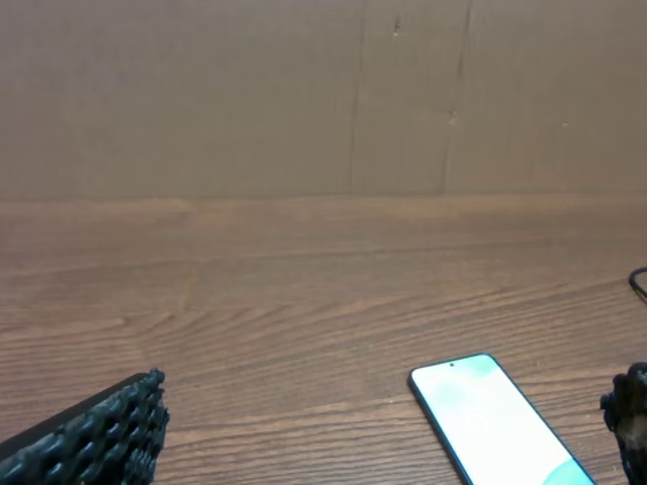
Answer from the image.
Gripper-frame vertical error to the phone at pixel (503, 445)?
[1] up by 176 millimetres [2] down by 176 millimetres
2
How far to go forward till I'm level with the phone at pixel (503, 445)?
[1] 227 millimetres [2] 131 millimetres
2
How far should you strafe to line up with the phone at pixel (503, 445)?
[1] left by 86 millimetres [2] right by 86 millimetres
2
